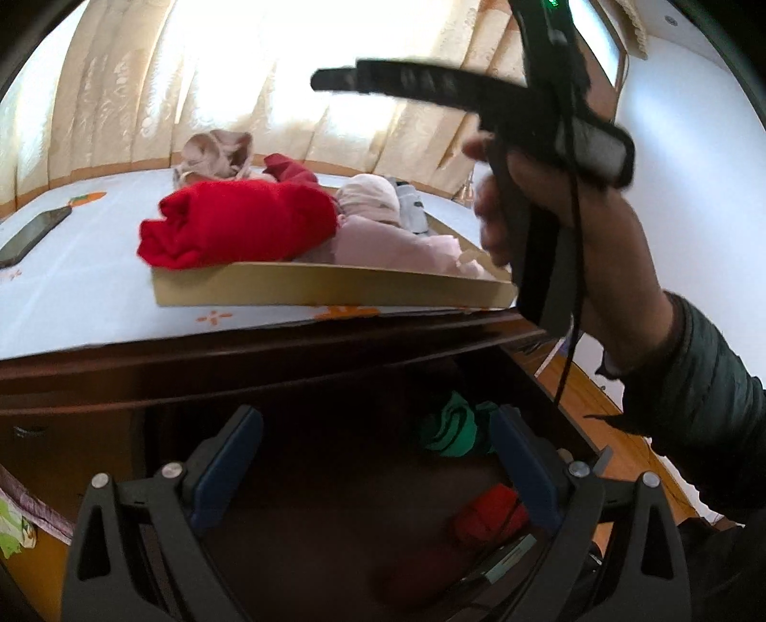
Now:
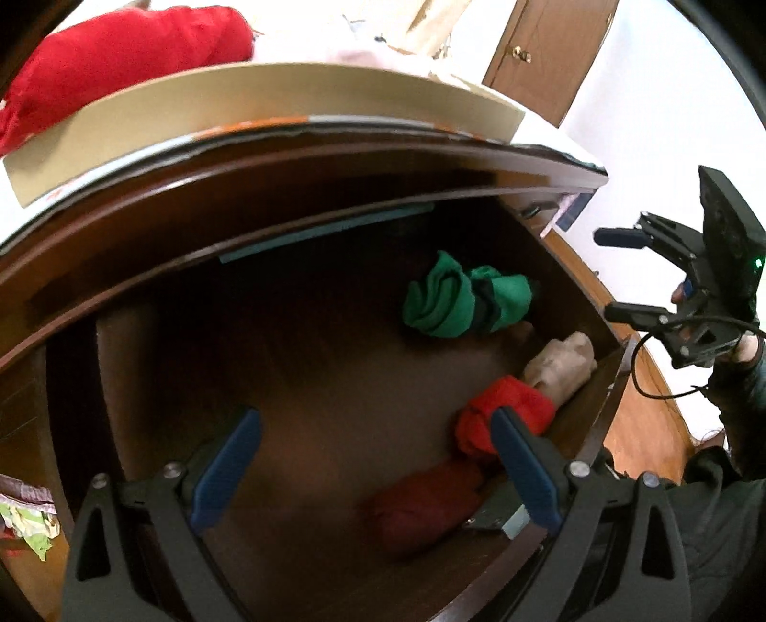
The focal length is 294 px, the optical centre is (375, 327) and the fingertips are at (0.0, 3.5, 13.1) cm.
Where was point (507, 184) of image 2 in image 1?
[507, 334]
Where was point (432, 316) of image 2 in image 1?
[443, 440]
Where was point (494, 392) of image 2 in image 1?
[487, 495]
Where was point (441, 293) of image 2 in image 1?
[451, 422]
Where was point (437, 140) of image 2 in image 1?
[457, 316]
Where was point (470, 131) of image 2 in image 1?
[479, 306]
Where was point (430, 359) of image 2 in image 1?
[439, 473]
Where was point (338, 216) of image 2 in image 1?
[385, 367]
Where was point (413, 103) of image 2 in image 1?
[442, 291]
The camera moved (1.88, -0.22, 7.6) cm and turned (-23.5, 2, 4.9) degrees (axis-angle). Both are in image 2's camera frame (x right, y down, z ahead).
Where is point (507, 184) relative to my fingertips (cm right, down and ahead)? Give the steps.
Same point in image 1: (507, 334)
Lens distortion: too large to triangulate
Depth by eye ≈ 22.7 cm
Right of the camera ≈ 12.1 cm
Down from the camera ≈ -13.1 cm
From the fingertips = (right, down, depth) - fingertips = (12.1, -13.1, 22.7) - (0.0, 3.5, 13.1) = (12.1, -16.6, 9.6) cm
Between the fingers? no
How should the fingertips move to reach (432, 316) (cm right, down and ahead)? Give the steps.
Same point in image 1: (443, 440)
Lens distortion: small
With the camera's turn undone = (443, 440) rotated by (23.5, -2, -4.9) degrees = (432, 309)
Parallax in y = 309 - 316 = -7 px, too small to triangulate
Depth by eye ≈ 20.6 cm
Right of the camera = (x - centre x) · depth / focal length = (432 - 375) · 20.6 / 294 = 4.0 cm
Down from the camera = (y - centre y) · depth / focal length = (316 - 327) · 20.6 / 294 = -0.8 cm
From the fingertips = (right, down, depth) - fingertips = (4.0, -0.8, 20.6) - (0.0, 3.5, 13.1) = (4.0, -4.3, 7.5) cm
Between the fingers? no
